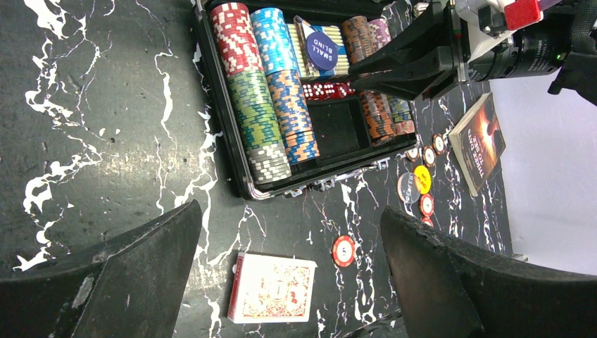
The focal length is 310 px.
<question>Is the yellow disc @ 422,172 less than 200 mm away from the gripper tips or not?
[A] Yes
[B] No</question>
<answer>[B]</answer>
